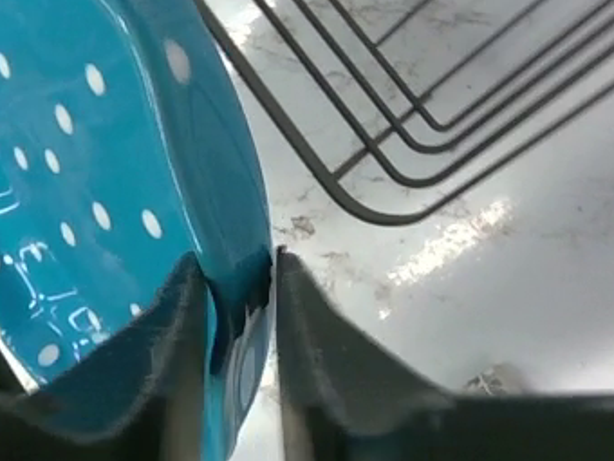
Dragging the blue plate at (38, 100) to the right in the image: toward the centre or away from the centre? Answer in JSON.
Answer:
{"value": "toward the centre"}
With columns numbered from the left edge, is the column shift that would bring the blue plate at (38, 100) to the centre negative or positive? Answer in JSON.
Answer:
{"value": "positive"}
